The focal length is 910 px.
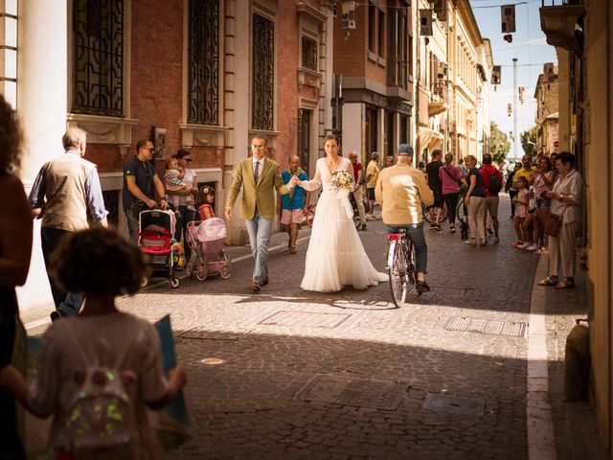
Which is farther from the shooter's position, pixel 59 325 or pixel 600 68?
pixel 600 68

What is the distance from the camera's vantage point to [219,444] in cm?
523

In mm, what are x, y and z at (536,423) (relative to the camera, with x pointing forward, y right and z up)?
(5762, 1464, -1227)

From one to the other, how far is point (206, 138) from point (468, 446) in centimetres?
1181

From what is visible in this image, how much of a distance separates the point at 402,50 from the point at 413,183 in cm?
2642

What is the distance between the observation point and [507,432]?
556 centimetres

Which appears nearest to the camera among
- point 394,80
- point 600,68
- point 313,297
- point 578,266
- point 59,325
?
point 59,325

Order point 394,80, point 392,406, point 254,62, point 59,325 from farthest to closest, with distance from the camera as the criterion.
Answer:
1. point 394,80
2. point 254,62
3. point 392,406
4. point 59,325

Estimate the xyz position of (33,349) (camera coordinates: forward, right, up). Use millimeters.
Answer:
(3477, -1049, -457)

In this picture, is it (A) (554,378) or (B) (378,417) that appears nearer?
(B) (378,417)

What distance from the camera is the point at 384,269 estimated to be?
1392 cm

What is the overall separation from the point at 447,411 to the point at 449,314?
3.80m

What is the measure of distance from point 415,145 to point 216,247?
28980mm

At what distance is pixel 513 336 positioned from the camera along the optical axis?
8.61 m

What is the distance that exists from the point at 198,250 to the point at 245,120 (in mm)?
5795

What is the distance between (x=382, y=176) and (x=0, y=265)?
310 inches

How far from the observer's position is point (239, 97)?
1750cm

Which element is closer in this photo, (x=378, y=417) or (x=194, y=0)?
(x=378, y=417)

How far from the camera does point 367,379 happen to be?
267 inches

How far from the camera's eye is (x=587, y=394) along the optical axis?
6.27 metres

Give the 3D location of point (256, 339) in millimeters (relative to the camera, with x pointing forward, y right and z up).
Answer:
(8234, -457, -996)

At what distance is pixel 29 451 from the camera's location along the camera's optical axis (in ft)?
11.2

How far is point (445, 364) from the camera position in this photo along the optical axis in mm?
7324
